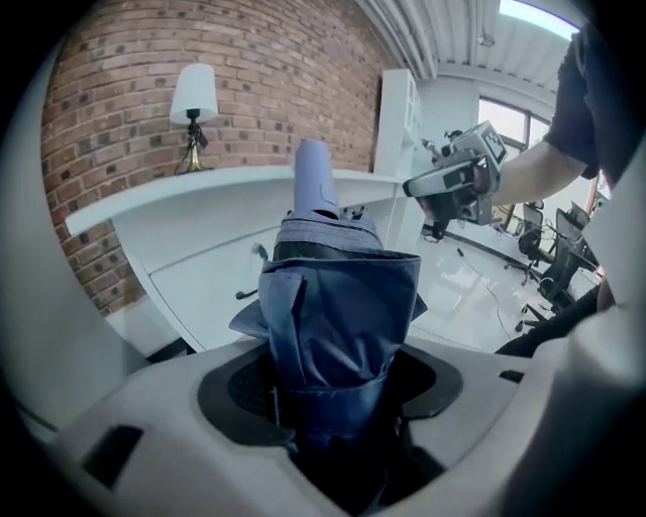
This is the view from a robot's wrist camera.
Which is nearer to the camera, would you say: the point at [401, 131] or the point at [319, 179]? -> The point at [319, 179], it seems.
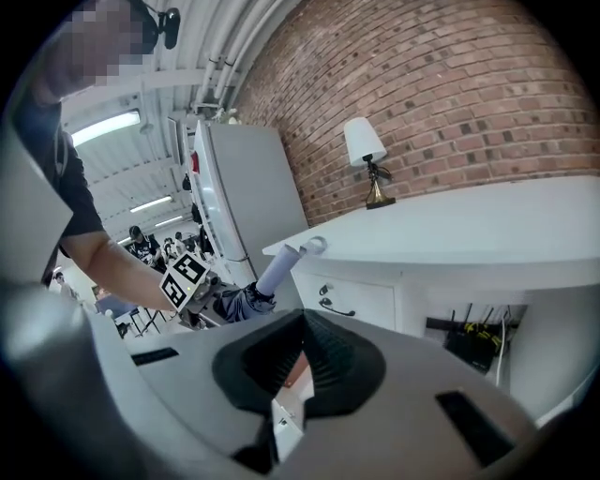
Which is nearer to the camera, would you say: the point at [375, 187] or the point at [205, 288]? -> The point at [205, 288], it seems.
